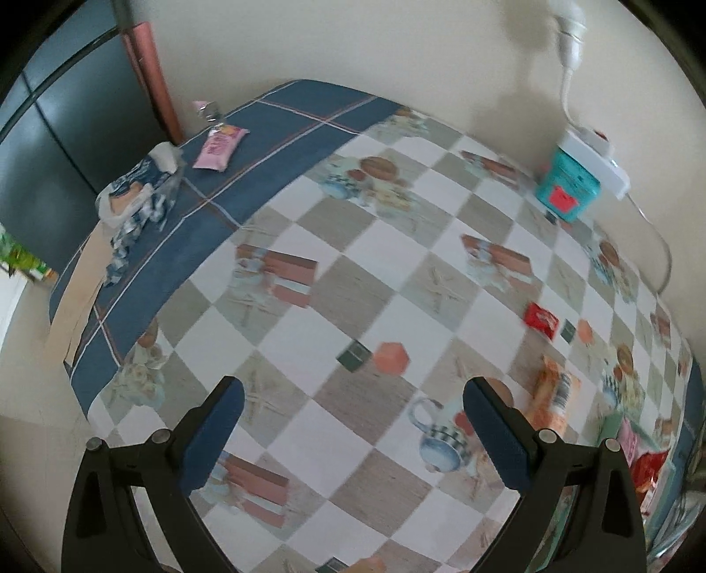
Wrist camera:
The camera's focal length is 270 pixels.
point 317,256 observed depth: 10.3 in
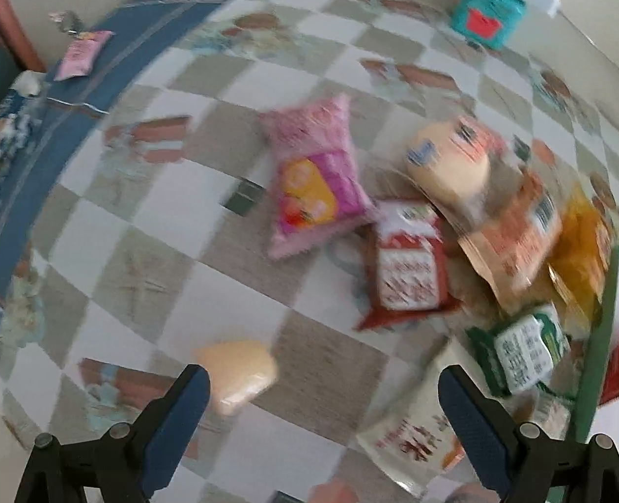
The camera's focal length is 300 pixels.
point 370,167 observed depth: 7.9 in
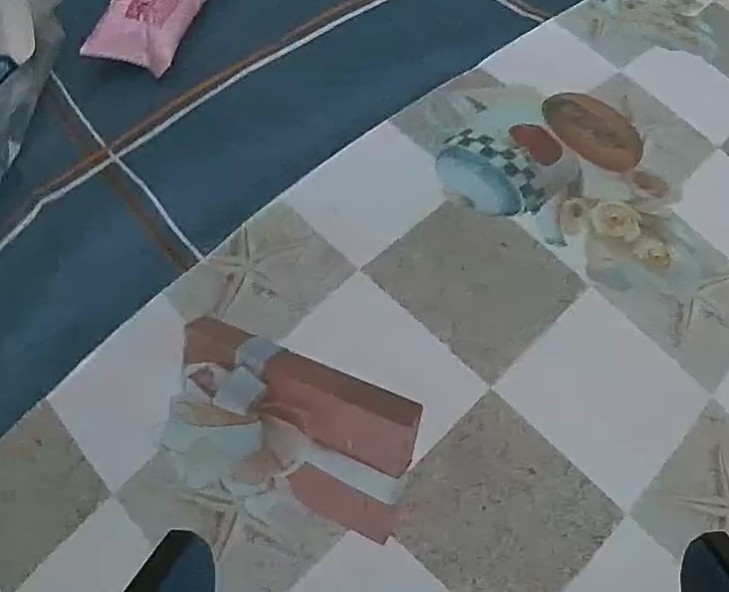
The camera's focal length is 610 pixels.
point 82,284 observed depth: 9.1 in
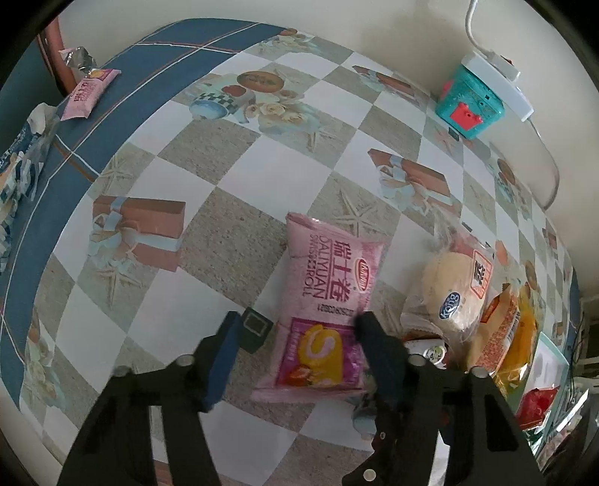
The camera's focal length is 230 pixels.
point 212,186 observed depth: 5.9 in
